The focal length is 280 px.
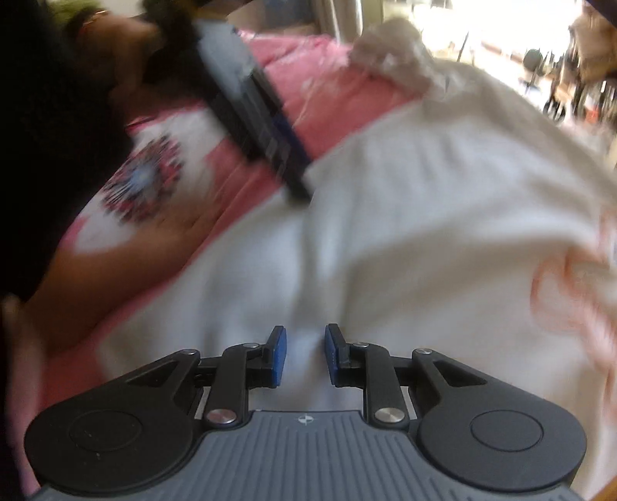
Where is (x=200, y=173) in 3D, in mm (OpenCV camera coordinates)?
(-109, -92, 273)

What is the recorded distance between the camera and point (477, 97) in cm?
24.8

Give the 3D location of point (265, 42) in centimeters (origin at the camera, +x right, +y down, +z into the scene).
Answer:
(-9.2, -49.1, 49.7)

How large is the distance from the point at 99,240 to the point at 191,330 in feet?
0.592

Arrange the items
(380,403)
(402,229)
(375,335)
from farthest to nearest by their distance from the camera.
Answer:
1. (402,229)
2. (375,335)
3. (380,403)

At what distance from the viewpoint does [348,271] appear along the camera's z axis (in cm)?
18.5

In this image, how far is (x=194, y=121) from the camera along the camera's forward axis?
327 millimetres

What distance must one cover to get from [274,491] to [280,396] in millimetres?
115

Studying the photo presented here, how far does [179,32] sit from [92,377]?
0.817ft

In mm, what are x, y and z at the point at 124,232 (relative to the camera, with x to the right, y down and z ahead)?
(-184, -31, 248)

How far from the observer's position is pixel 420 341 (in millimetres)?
158

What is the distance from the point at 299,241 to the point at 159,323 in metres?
0.115

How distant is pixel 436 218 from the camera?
0.634ft

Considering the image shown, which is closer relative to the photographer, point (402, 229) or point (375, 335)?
point (375, 335)

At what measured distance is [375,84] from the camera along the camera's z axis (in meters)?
0.316

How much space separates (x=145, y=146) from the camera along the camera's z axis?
0.319 meters

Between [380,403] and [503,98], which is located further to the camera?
[503,98]

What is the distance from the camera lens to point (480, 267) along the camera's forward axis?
167 mm

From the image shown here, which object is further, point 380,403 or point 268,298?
point 268,298

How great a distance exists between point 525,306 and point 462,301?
0.048 m

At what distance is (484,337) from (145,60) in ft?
0.901

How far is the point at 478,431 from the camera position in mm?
46

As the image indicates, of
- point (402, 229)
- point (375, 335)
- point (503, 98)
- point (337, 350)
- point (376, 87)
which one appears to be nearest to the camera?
point (337, 350)
